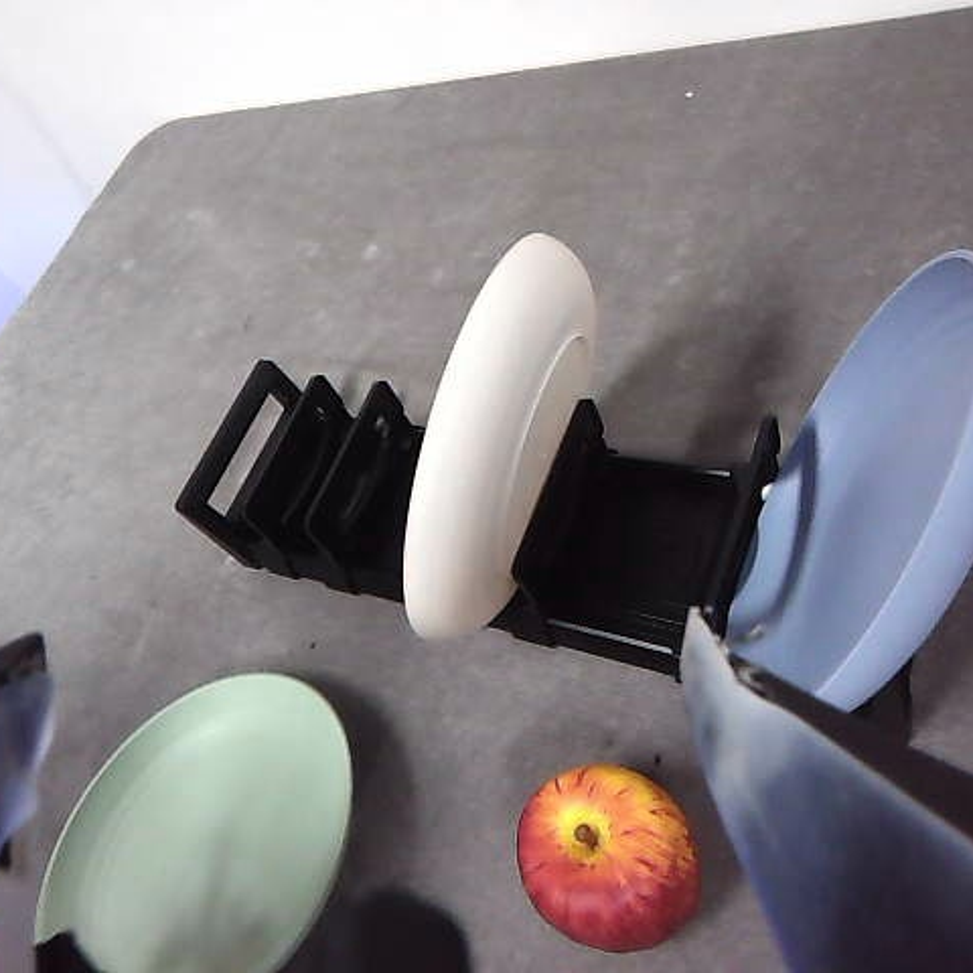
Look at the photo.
the pale green dish at column 195, row 856 gripper-relative location	left by 101 millimetres, down by 308 millimetres, forward by 288 millimetres
end effector to the apple at column 607, row 846 axial	176 millimetres
lateral correction for the apple at column 607, row 846	right
Image vertical correction to aim the gripper at the apple at column 607, row 846	down
